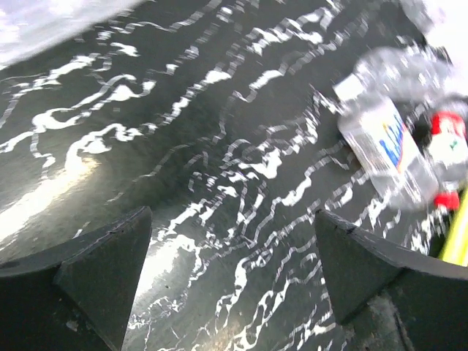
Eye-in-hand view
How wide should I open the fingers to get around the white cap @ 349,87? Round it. That'd be about 3 cm.
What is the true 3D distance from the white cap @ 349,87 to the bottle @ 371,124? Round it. Best guess: 5 cm.
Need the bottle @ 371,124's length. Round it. About 17 cm, I think.
